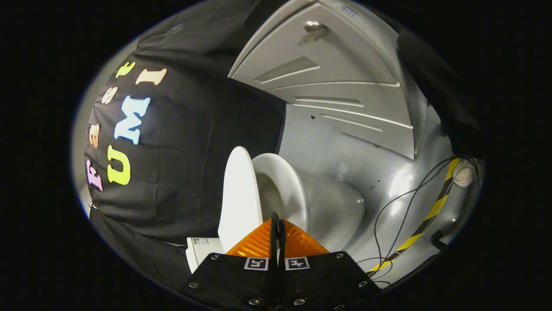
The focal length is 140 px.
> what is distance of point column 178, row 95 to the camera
About 0.688 meters
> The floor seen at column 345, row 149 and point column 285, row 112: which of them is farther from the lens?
Point column 285, row 112
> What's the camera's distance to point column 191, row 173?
About 0.863 meters
